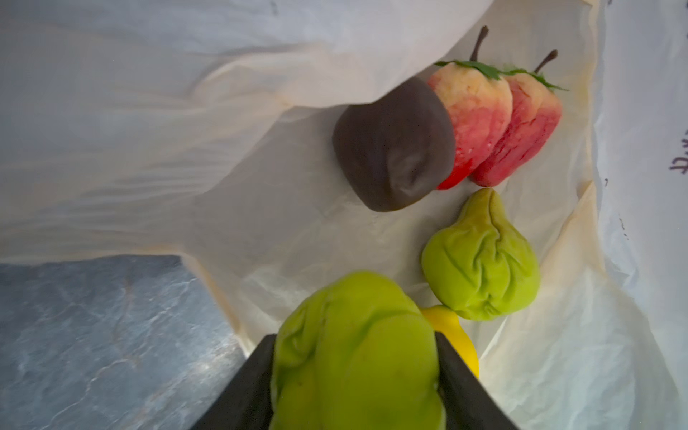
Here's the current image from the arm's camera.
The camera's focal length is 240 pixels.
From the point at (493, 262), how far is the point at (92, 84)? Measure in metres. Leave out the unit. 0.223
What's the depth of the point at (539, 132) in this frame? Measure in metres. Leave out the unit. 0.166
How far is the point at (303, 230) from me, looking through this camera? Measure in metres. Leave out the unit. 0.145
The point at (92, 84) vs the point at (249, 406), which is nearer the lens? point at (249, 406)
